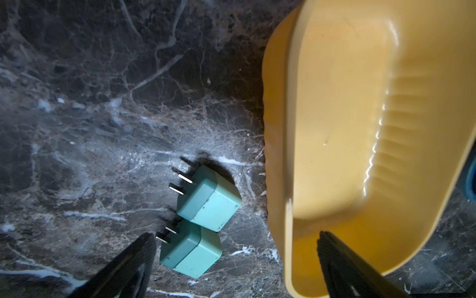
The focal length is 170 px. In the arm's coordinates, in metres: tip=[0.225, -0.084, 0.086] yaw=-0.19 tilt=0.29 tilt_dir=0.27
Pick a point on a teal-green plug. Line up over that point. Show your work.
Teal-green plug: pixel (209, 201)
Where the gripper would land: (219, 190)
Offset right in the picture ≈ -0.009 m
Offset up in the picture ≈ -0.008 m
Picture right, in the arm's axes = (cos(yaw), sin(yaw)) = (cos(-0.19), sin(-0.19)) = (0.982, -0.189)
Picture up, in the arm's axes = (-sin(yaw), cos(yaw)) = (0.189, 0.982)
Move = offset right * picture right + offset up * picture up = -0.009 * (0.982, -0.189) + (-0.008) * (0.189, 0.982) = (-0.010, -0.006) m
Target = tip + move = (0.225, -0.084) + (-0.010, -0.006) = (0.215, -0.090) m
Distance to move = sqrt((-0.010)^2 + (-0.006)^2) = 0.012 m
Lined up before the move (within 0.02 m)? 0.012 < 0.02, so yes
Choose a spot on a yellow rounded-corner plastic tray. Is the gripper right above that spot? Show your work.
Yellow rounded-corner plastic tray: pixel (369, 66)
Where the gripper would land: (219, 190)
Offset right in the picture ≈ 0.153 m
Offset up in the picture ≈ 0.093 m
Picture right, in the arm's axes = (cos(yaw), sin(yaw)) = (cos(-0.19), sin(-0.19)) = (0.982, -0.189)
Picture up, in the arm's axes = (-sin(yaw), cos(yaw)) = (0.189, 0.982)
Move = offset right * picture right + offset up * picture up = 0.153 * (0.982, -0.189) + 0.093 * (0.189, 0.982) = (0.168, 0.062) m
Target = tip + move = (0.225, -0.084) + (0.168, 0.062) = (0.393, -0.022) m
Distance to move = sqrt(0.168^2 + 0.062^2) = 0.179 m
Lined up (within 0.02 m)? 0.179 >= 0.02, so no
